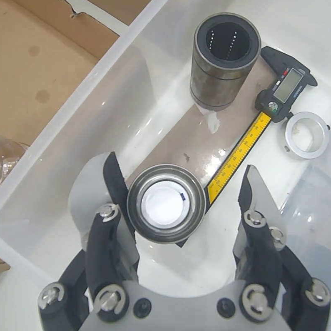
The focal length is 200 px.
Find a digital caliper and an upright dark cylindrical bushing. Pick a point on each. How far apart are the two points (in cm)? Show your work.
Digital caliper: pixel (284, 88), depth ≈ 20.4 cm
Upright dark cylindrical bushing: pixel (223, 63), depth ≈ 14.5 cm
Gap across the image ≈ 7.5 cm
Depth gap = 20.4 − 14.5 = 5.9 cm
Total distance = √(gap across the image² + depth gap²) = √(7.5² + 5.9²) = 9.5 cm
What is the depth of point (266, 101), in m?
0.20
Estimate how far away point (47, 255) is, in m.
0.12
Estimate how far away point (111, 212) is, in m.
0.09
